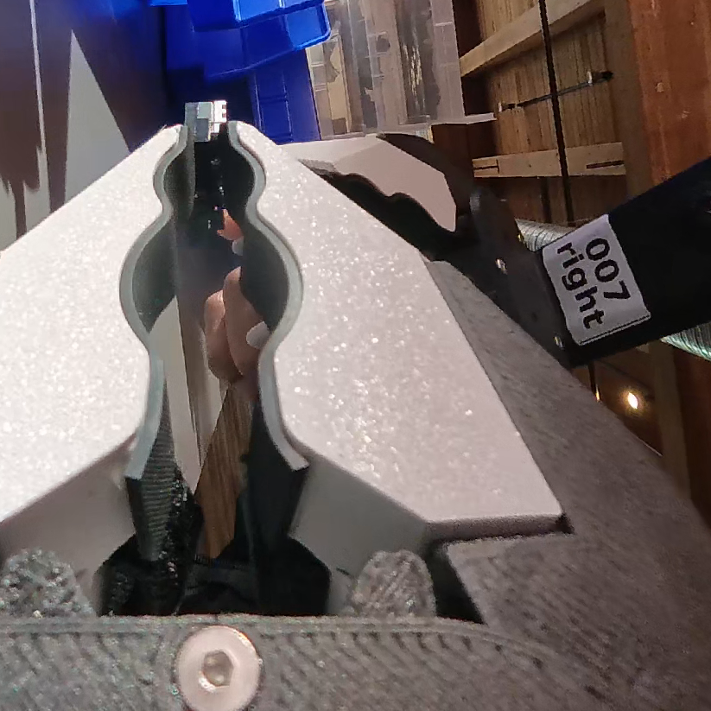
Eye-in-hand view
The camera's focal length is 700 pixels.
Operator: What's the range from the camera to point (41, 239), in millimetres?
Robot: 91 mm
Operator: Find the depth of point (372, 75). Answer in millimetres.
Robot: 1740 mm
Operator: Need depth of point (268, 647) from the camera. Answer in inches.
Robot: 2.3 in
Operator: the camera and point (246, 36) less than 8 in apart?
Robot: no
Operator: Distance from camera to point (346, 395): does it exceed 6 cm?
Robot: yes
